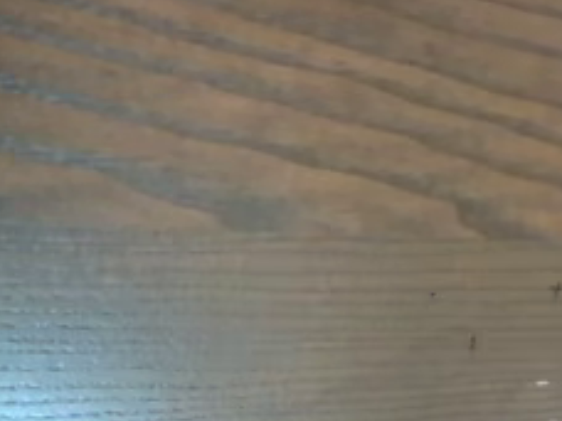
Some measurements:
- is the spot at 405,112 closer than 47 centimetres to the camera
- Yes.
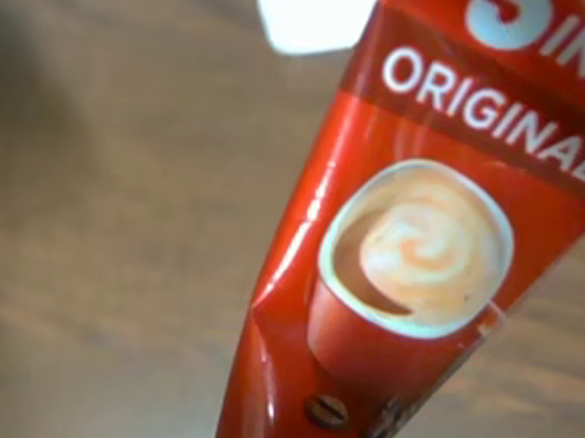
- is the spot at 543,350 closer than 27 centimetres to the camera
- No.
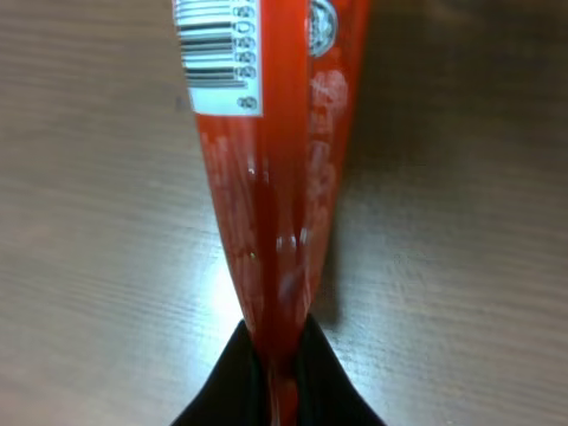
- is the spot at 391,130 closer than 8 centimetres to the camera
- No.
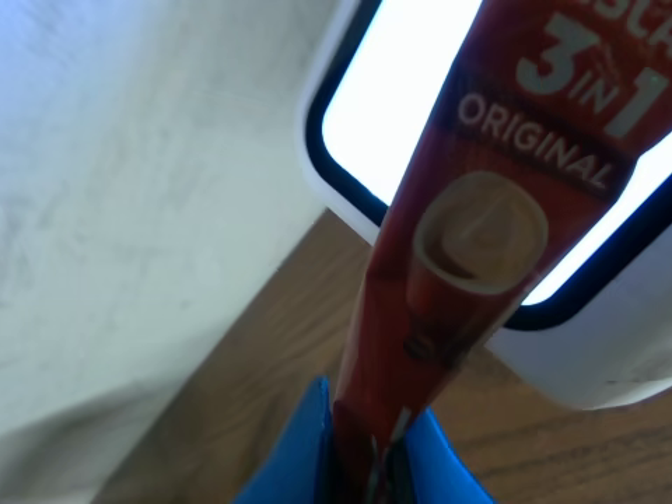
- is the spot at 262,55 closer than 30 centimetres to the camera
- Yes.
